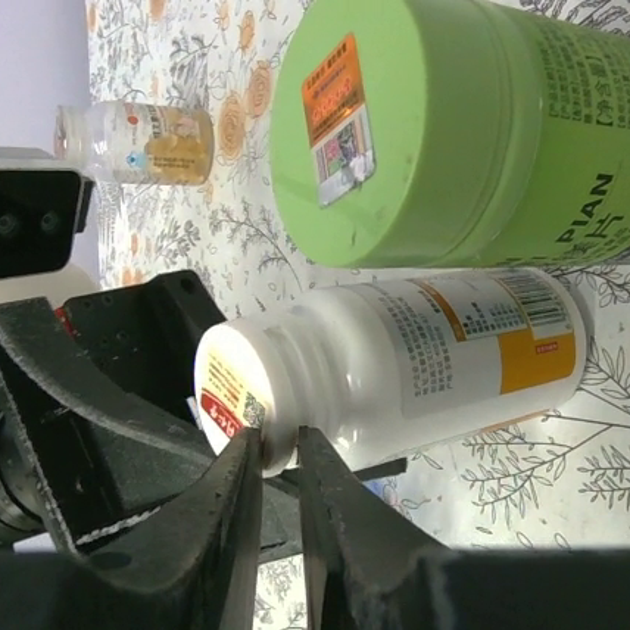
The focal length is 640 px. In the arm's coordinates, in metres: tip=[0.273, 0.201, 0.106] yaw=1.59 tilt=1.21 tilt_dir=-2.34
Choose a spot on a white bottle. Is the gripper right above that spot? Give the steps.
White bottle: pixel (396, 364)
Going straight down, the gripper lands at: (282, 438)
Offset right in the image ≈ 0.006 m
Offset up in the image ≈ 0.017 m
Image right, in the arm's axes = (cos(yaw), sin(yaw)) = (cos(1.59), sin(1.59)) = (-0.019, 1.000)
Image up, in the arm's axes = (-sin(yaw), cos(yaw)) = (-1.000, -0.019)
Move = offset right × image right + offset up × image up = 0.006 × (-0.019, 1.000) + 0.017 × (-1.000, -0.019) = (-0.017, 0.006) m
Goal = tip + move = (0.273, 0.201) + (-0.017, 0.006) = (0.256, 0.207) m
Distance to move = √((-0.017)² + 0.006²) = 0.018 m
Lined up (within 0.02 m)? 0.018 < 0.02, so yes
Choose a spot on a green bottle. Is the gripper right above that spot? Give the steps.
Green bottle: pixel (496, 136)
Going straight down, the gripper lands at: (282, 438)
Offset right in the image ≈ 0.052 m
Offset up in the image ≈ 0.061 m
Image right, in the arm's axes = (cos(yaw), sin(yaw)) = (cos(1.59), sin(1.59)) = (-0.019, 1.000)
Image up, in the arm's axes = (-sin(yaw), cos(yaw)) = (-1.000, -0.019)
Move = offset right × image right + offset up × image up = 0.052 × (-0.019, 1.000) + 0.061 × (-1.000, -0.019) = (-0.062, 0.051) m
Goal = tip + move = (0.273, 0.201) + (-0.062, 0.051) = (0.211, 0.252) m
Distance to move = √((-0.062)² + 0.051²) = 0.080 m
Lined up (within 0.02 m)? 0.080 ≥ 0.02, so no
